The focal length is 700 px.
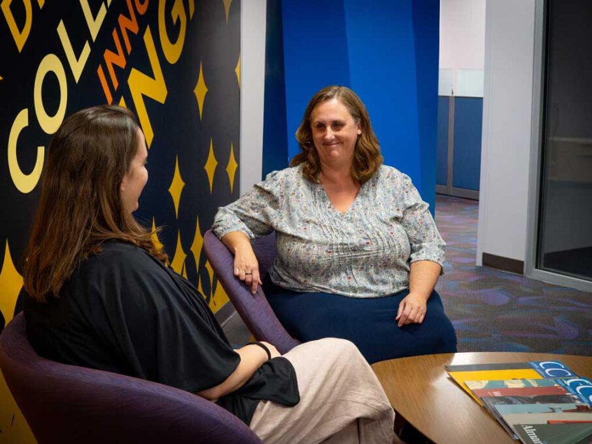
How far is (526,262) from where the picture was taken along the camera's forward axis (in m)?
5.12

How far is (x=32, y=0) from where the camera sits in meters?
1.86

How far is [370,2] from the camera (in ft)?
11.8

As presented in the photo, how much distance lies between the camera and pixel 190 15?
3300 mm

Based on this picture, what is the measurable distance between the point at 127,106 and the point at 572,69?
3.43 m

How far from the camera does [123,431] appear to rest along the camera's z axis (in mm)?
1241

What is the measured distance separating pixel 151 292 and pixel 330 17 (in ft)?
8.33

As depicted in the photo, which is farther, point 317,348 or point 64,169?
point 317,348

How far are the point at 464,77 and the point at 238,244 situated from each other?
7701 mm

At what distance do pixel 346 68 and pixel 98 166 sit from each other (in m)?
2.40

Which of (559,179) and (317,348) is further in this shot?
(559,179)

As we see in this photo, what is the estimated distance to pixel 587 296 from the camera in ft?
15.3

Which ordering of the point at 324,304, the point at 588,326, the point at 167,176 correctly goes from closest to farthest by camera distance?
the point at 324,304
the point at 167,176
the point at 588,326

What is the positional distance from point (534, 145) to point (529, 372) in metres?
3.30

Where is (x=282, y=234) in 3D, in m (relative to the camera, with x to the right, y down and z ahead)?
(-0.05, 0.05, 2.58)

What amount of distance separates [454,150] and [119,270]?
875 cm

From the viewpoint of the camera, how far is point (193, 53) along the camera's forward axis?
3.35 meters

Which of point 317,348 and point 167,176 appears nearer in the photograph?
point 317,348

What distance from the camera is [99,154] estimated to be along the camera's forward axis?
1.42 meters

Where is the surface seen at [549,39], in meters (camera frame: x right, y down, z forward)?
(1.79, -1.28, 4.89)

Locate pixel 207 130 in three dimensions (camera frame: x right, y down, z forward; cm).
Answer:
(-46, -48, 363)

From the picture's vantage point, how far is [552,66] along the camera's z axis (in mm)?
4897

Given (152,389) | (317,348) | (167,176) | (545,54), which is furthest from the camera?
(545,54)
